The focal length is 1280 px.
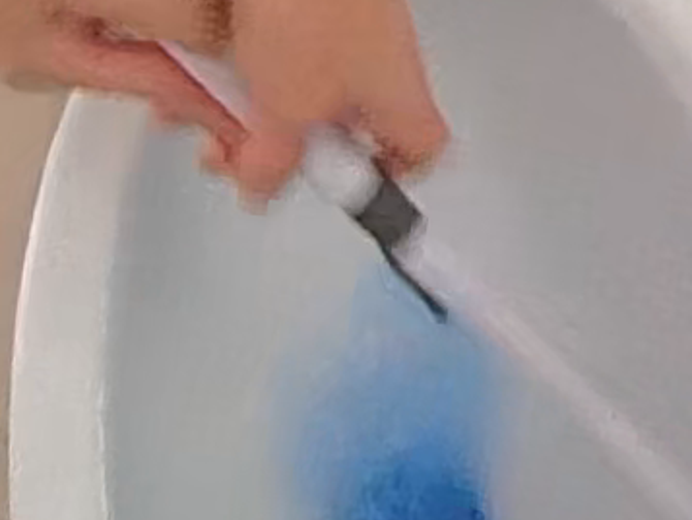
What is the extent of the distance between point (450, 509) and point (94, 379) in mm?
257

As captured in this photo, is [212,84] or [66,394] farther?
[66,394]

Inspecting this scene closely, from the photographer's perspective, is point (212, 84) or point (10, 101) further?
point (10, 101)

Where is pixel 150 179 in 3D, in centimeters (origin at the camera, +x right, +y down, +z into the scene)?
(-8.5, -3.5, 55.1)

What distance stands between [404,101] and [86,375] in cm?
18.0

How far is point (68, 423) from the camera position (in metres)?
0.50

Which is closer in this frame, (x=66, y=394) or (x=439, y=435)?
(x=66, y=394)

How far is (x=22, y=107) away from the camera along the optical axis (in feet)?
3.19

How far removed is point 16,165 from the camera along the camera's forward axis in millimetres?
972

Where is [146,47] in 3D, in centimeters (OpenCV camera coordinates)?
(-6.5, -6.9, 40.9)

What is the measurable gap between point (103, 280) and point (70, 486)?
0.265 ft

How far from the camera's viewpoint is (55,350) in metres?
0.51

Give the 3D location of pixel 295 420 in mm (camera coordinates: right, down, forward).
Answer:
(-26, 83, 671)

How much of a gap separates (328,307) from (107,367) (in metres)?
0.20

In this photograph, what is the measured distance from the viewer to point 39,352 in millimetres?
505

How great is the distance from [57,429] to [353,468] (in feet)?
0.72

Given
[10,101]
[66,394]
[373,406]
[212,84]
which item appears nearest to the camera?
[212,84]

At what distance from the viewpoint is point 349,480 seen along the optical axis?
2.227 ft

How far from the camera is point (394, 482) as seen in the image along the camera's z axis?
68.7 centimetres

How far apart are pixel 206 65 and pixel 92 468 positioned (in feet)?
0.59

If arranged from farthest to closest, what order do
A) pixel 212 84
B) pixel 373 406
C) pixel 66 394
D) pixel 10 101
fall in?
pixel 10 101 > pixel 373 406 > pixel 66 394 > pixel 212 84

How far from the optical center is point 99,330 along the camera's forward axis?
1.668ft

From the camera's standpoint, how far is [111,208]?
1.694 feet
